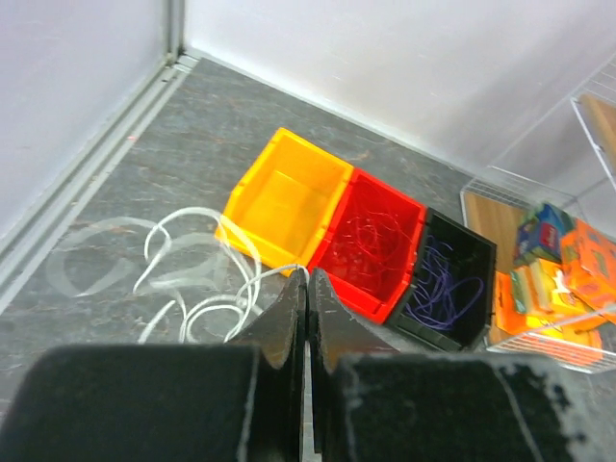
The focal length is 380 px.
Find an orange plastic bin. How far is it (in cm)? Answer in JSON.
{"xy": [283, 202], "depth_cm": 56.1}
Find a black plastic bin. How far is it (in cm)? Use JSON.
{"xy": [469, 264], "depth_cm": 56.9}
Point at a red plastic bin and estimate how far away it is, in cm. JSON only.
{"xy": [367, 252], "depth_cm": 53.2}
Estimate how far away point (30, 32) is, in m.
0.382
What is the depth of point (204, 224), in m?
0.504
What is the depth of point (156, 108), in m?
0.580
